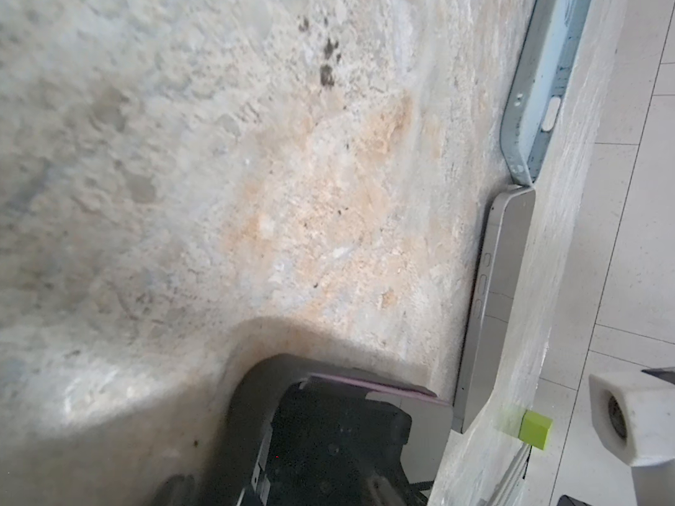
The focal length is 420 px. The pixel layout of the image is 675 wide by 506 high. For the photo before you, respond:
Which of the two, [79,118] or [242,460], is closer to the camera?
[79,118]

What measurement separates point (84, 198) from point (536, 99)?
0.29m

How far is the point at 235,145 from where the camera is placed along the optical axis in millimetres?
87

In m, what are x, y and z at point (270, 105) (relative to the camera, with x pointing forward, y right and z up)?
(0.093, -0.016, 0.031)

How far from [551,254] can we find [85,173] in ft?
1.66

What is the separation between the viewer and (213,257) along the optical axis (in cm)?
8.7

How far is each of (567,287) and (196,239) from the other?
691 mm

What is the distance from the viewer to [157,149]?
0.235 ft

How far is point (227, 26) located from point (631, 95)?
2.308ft

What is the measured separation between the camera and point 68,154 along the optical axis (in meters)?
0.06

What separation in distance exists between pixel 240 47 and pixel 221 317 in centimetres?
5.4

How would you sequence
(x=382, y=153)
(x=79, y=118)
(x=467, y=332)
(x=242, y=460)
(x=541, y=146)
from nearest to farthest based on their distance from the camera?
(x=79, y=118), (x=242, y=460), (x=382, y=153), (x=467, y=332), (x=541, y=146)

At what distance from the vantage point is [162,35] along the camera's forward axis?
69 mm

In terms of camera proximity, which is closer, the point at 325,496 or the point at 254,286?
the point at 254,286

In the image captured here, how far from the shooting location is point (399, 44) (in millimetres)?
136

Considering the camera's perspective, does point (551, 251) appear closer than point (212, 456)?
No

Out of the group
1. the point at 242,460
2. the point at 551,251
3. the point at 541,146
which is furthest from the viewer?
the point at 551,251

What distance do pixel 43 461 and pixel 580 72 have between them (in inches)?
18.42

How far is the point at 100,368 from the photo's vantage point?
69mm

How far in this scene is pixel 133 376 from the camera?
76mm

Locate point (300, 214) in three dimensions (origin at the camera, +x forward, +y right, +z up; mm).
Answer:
(110, -11, 9)

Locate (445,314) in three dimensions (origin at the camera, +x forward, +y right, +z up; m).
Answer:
(0.228, 0.054, -0.031)

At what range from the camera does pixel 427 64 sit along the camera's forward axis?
15.5 centimetres
